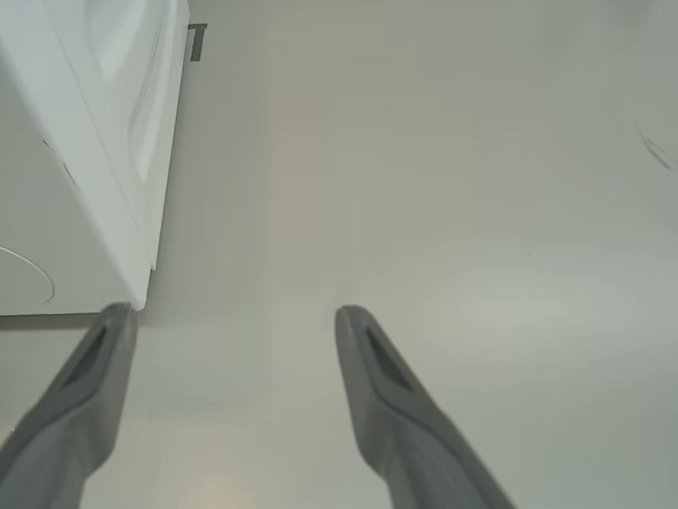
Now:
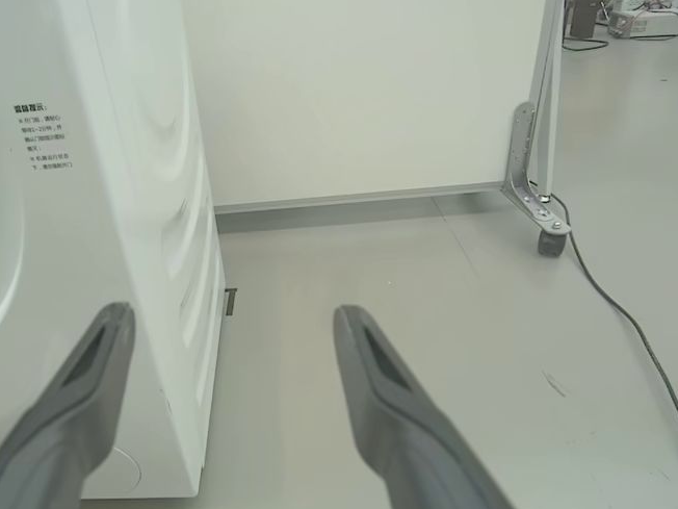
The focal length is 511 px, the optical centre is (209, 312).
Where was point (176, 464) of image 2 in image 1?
[106, 274]
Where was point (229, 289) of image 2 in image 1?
[195, 25]
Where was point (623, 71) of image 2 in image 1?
out of view
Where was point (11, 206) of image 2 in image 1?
out of view
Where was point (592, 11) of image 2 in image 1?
out of view
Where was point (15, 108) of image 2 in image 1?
out of view
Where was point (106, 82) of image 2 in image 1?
out of view
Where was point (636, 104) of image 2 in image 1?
out of view
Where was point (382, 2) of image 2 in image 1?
out of view
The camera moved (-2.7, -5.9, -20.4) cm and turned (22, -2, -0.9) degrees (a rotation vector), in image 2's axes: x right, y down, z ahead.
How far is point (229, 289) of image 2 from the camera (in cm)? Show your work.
In image 1: (195, 25)
Lens distortion: small
With the camera's turn undone = (195, 25) rotated by (-22, 2, 0.9) degrees = (216, 246)
Disparity in y = 246 − 289 = -43 px
Pixels from centre = 246 − 312 = -66 px
Depth = (focal length × move down − pixels from centre × move ahead) / disparity = (511 × (-5.9) − (-66) × (-20.4)) / (-43) = (-3014.9 − 1346.4) / (-43) = -4361.3 / (-43) = 101.4 cm
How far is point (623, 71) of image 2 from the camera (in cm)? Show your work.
In image 1: out of view, so can't triangulate
Depth ≈ 178.0 cm
